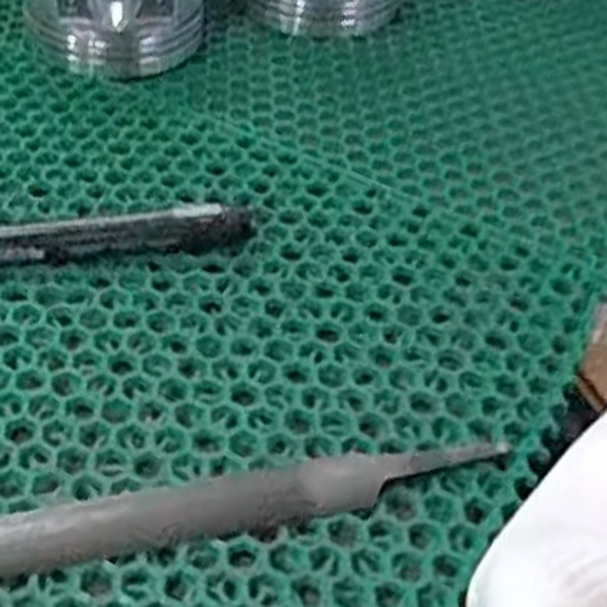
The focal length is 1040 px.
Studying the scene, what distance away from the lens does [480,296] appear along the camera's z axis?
0.394m

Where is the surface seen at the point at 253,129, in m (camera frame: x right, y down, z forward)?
(-0.022, -0.077, 0.461)

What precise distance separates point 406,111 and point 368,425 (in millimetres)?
192

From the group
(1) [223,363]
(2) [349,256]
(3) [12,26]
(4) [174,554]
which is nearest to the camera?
(4) [174,554]

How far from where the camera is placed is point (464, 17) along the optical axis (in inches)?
22.03

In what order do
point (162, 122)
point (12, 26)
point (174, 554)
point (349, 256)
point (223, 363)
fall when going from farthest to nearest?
point (12, 26), point (162, 122), point (349, 256), point (223, 363), point (174, 554)

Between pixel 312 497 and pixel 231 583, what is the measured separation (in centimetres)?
3.7

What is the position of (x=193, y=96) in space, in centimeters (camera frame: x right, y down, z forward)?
(-5.0, -9.5, 47.4)

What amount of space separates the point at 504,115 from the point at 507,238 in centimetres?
9.2

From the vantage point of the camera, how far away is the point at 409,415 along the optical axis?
35.0 centimetres

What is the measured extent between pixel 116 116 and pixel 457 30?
0.195 meters

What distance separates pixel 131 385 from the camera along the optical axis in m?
0.347

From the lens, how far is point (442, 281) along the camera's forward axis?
396 millimetres

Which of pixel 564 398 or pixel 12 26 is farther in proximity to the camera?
pixel 12 26

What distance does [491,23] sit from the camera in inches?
21.87

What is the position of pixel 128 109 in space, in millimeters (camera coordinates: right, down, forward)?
(-78, -87, 460)

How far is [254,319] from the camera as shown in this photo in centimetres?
37.4

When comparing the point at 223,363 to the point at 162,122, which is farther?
the point at 162,122

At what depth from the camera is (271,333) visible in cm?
37.0

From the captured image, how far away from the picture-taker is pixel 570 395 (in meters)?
0.364

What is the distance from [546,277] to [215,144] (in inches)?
5.79

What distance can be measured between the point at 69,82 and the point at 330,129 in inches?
4.81

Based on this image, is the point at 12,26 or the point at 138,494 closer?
the point at 138,494
